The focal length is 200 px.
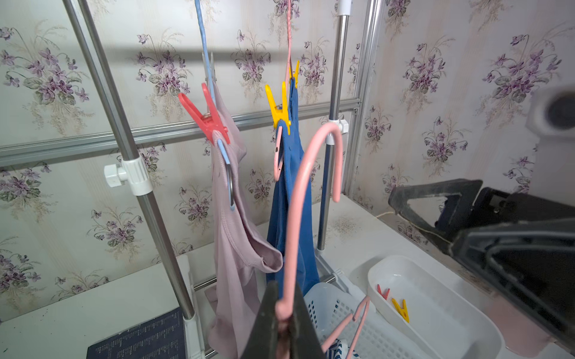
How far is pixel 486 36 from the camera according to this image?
492 millimetres

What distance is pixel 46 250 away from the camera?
0.501m

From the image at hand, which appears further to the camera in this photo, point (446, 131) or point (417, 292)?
point (446, 131)

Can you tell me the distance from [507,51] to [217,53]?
704 millimetres

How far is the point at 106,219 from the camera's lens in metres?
0.545

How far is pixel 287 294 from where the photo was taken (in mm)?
76

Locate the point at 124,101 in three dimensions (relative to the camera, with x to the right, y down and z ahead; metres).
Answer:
(-0.378, -0.168, 0.477)

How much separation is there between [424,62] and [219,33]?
1.982 ft

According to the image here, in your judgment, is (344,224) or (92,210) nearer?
(92,210)

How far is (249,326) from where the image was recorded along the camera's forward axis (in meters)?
0.313

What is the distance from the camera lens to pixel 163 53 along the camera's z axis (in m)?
0.481

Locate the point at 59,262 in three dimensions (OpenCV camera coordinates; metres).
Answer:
(-0.585, 0.210, 0.524)

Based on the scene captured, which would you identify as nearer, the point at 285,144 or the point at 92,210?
the point at 285,144

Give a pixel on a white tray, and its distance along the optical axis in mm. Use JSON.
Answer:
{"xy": [436, 310], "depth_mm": 501}

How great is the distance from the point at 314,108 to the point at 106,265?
79.5cm

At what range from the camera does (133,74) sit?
1.529 ft

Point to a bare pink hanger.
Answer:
[297, 200]

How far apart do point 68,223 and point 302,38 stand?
807 millimetres

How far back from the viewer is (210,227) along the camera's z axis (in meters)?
0.714
